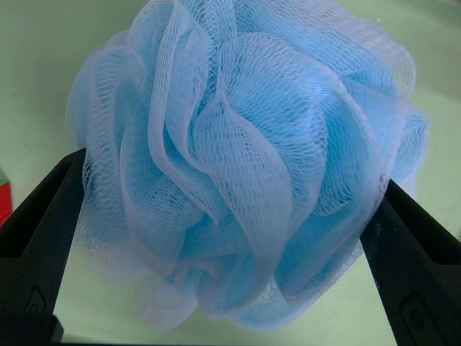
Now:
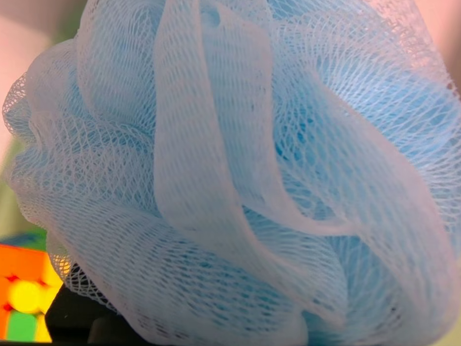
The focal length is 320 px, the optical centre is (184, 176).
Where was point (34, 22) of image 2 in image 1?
out of view
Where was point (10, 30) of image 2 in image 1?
out of view
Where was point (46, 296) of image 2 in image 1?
out of view
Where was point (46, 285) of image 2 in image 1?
out of view
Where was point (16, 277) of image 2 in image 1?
out of view
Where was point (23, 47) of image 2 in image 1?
out of view
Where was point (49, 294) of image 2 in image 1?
out of view
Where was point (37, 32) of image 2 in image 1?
out of view
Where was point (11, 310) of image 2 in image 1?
out of view
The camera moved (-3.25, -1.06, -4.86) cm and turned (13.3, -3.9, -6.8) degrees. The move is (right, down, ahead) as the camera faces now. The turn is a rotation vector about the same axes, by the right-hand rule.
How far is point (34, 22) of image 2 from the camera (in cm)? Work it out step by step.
Same point in image 1: out of view, so can't triangulate
Depth by eye: about 24.2 cm
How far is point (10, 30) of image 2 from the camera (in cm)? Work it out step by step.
Same point in image 1: out of view, so can't triangulate
Depth by eye: about 24.3 cm
